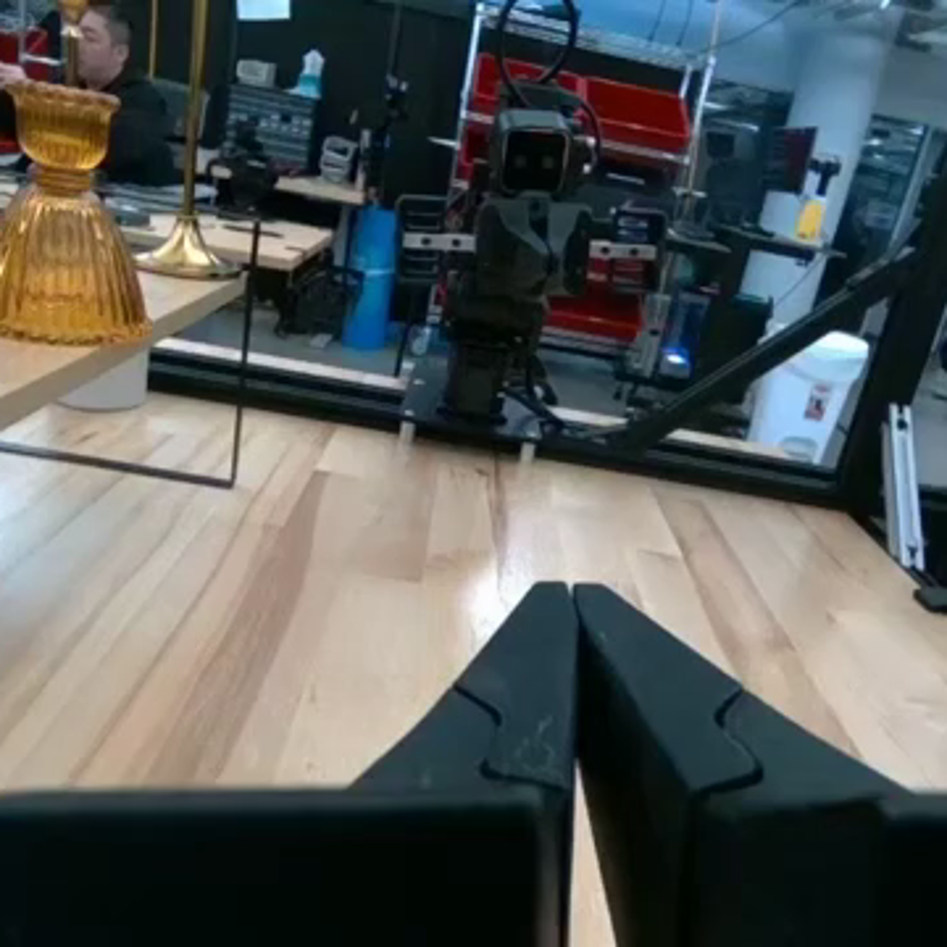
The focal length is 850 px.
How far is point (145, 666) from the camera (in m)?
0.386
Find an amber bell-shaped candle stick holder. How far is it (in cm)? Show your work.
Location: (53, 293)
Opposite edges: (54, 339), (98, 93)
Apparent size = √((98 - 54)² + (339 - 93)²) = 250 px
Physical size ≈ 9.8 cm
Distance = focal length · physical size / apparent size = 850 · 9.8 / 250 = 33.3 cm
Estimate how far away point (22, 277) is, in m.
0.320
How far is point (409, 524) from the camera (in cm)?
58.6
